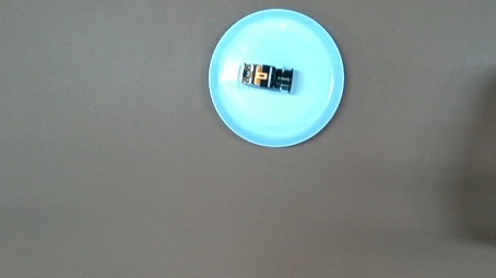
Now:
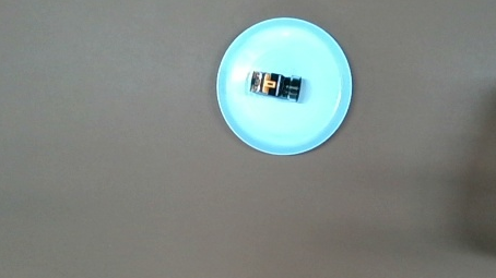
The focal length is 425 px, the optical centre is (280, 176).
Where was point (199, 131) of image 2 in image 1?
[192, 125]
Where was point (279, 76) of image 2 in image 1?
[270, 68]
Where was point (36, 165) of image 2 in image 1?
[31, 163]
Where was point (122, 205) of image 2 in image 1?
[118, 201]
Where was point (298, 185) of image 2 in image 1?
[293, 178]
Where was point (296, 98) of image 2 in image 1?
[288, 89]
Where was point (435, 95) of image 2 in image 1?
[428, 83]
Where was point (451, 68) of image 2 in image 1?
[444, 55]
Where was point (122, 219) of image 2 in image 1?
[118, 215]
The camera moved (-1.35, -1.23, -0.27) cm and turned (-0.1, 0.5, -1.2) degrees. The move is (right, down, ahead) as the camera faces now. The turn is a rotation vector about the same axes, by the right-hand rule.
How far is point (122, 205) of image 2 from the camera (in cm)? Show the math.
In image 1: (118, 201)
Lens distortion: small
With the camera's turn undone = (118, 201) rotated by (0.1, -0.5, 1.2) degrees = (113, 197)
Shift in x = 113 - 122 = -9 px, too small to triangulate
Depth by eye: about 63.3 cm
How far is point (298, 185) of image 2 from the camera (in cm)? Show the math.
In image 1: (293, 178)
Lens distortion: small
With the camera's turn undone = (293, 178) rotated by (0.1, -0.5, 1.2) degrees = (289, 177)
Shift in x = 289 - 298 = -9 px, too small to triangulate
Depth by eye: about 61.8 cm
